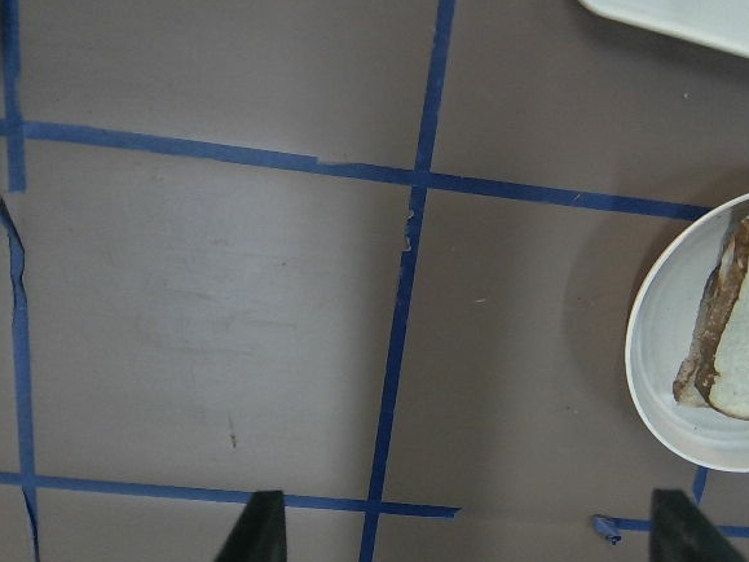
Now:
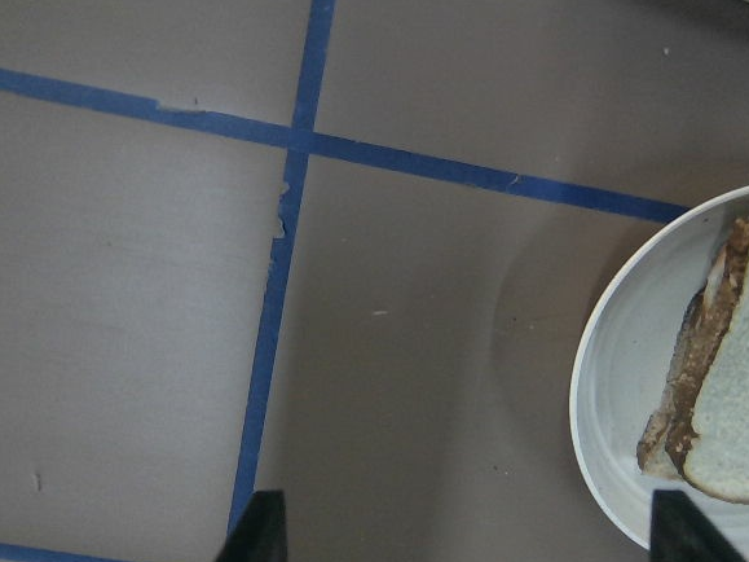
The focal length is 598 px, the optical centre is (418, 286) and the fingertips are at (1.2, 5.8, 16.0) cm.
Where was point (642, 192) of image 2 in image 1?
[671, 198]
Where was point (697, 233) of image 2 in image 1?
[713, 227]
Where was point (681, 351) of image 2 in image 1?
[703, 314]
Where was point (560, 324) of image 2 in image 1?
[613, 300]
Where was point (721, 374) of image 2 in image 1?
[733, 329]
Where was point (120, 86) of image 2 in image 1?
[291, 149]
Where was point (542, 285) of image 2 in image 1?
[600, 272]
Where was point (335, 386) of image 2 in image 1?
[449, 357]
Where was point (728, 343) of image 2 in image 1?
[738, 307]
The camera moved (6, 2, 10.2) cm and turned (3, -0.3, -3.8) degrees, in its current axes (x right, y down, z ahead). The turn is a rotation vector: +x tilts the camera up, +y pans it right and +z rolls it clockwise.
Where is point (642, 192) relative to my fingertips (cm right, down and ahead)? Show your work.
Same point in image 1: (671, 198)
Lens distortion: small
With the camera's turn undone = (671, 198) rotated by (-3, 0.3, 3.8) degrees = (678, 247)
Shift in y = 247 − 192 = 55 px
Pixels from centre = 247 − 286 = -39 px
Depth = (focal length × move down − pixels from centre × move ahead) ÷ shift = (598 × 2 − (-39) × 10.2) ÷ 55 = (1196 − (-397.8)) ÷ 55 = 1593.8 ÷ 55 = 29.0 cm
Right of the camera = (x − centre x) × depth ÷ focal length = (642 − 418) × 29.0 ÷ 598 = 10.9 cm
Down from the camera = (y − centre y) × depth ÷ focal length = (192 − 286) × 29.0 ÷ 598 = -4.6 cm
Offset = (right, down, depth) − fingertips = (10.9, -4.6, 29.0) − (1.2, 5.8, 16.0) = (9.7, -10.4, 13.0) cm
Would closing now pinch that exact spot? no
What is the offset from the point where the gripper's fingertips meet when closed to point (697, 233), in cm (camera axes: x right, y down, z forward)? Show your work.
Same point in image 1: (713, 227)
Lens distortion: small
With the camera's turn undone = (713, 227) rotated by (-3, 0.3, 3.8) degrees = (718, 278)
Shift in y = 278 − 233 = 45 px
Pixels from centre = 278 − 286 = -8 px
Depth = (focal length × move down − pixels from centre × move ahead) ÷ shift = (598 × 2 − (-8) × 10.2) ÷ 45 = (1196 − (-81.6)) ÷ 45 = 1277.6 ÷ 45 = 28.4 cm
Right of the camera = (x − centre x) × depth ÷ focal length = (697 − 418) × 28.4 ÷ 598 = 13.3 cm
Down from the camera = (y − centre y) × depth ÷ focal length = (233 − 286) × 28.4 ÷ 598 = -2.5 cm
Offset = (right, down, depth) − fingertips = (13.3, -2.5, 28.4) − (1.2, 5.8, 16.0) = (12.1, -8.3, 12.4) cm
Would closing now pinch that exact spot? no
